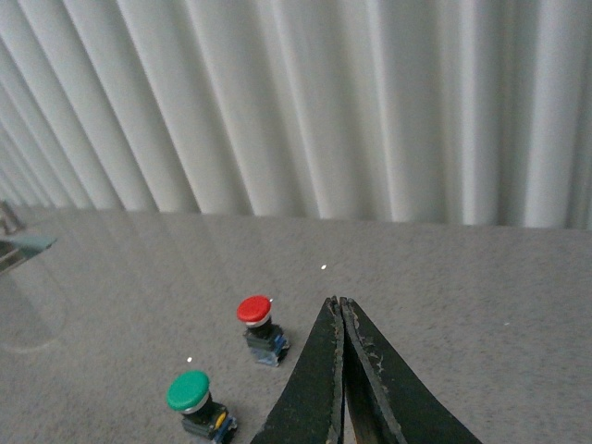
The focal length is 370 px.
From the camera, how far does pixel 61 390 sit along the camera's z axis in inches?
18.32

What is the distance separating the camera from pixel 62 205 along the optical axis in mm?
1073

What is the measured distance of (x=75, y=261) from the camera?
0.79m

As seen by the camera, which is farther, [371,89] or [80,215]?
[80,215]

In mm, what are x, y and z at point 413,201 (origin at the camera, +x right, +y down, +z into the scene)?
(193, -41, 604)

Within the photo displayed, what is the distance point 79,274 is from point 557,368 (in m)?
0.79

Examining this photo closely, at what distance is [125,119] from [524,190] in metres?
0.74

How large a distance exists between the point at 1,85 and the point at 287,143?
0.74 m

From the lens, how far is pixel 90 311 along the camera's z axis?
60.5 cm

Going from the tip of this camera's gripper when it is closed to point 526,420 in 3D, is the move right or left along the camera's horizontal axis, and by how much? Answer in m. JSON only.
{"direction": "right", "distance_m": 0.181}

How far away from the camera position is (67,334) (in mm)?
566

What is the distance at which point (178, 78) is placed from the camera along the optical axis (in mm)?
663

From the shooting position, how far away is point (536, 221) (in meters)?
0.52

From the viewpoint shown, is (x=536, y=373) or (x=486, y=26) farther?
(x=486, y=26)

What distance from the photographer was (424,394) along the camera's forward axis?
0.212 feet

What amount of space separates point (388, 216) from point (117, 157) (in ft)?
2.06

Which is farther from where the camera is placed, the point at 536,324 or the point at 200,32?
the point at 200,32

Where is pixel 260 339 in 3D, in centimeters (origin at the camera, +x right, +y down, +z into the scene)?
(-3.9, 12.1, 39.5)

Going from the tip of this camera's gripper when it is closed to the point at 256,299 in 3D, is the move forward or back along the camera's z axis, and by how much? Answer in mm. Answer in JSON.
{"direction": "forward", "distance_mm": 302}

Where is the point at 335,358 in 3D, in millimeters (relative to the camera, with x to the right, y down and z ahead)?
(8, 27, 74)

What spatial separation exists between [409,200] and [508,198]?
0.473 feet

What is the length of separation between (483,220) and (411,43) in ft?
0.92

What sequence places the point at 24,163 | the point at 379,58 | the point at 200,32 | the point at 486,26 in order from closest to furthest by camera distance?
the point at 486,26
the point at 379,58
the point at 200,32
the point at 24,163

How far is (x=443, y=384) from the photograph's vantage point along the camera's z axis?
0.34 metres

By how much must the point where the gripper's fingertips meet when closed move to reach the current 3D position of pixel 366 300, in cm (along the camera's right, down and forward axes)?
(8.1, 7.1, 36.5)

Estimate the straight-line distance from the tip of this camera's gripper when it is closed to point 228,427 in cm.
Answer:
30.2

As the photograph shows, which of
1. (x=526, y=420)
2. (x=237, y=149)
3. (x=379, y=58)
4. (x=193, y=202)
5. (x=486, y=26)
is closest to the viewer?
(x=526, y=420)
